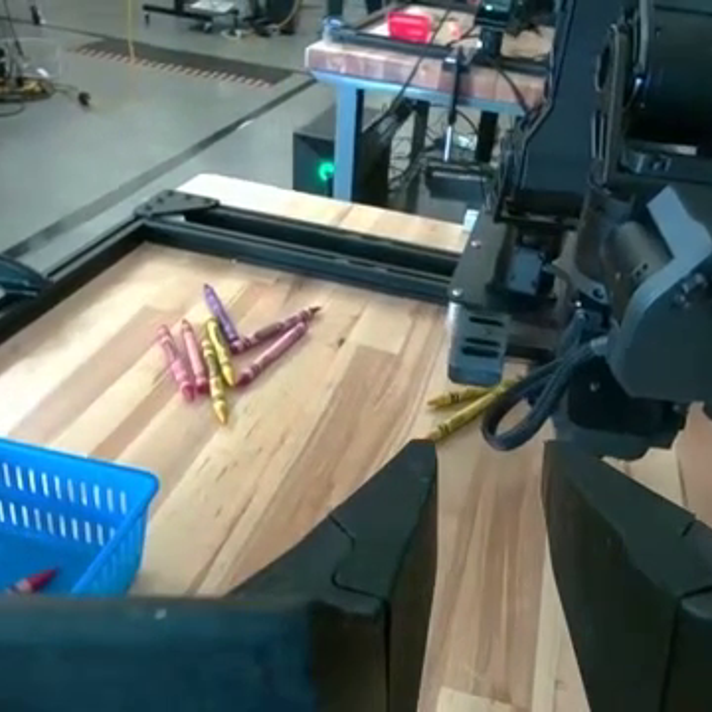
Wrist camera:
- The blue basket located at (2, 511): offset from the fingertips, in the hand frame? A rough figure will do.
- Left by 240 mm, down by 132 mm, forward by 189 mm
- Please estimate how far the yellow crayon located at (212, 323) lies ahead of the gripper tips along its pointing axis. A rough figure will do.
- 393 mm
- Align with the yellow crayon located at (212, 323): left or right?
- Left
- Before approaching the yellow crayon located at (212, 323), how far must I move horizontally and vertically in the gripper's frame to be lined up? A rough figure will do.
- Left by 192 mm, down by 90 mm
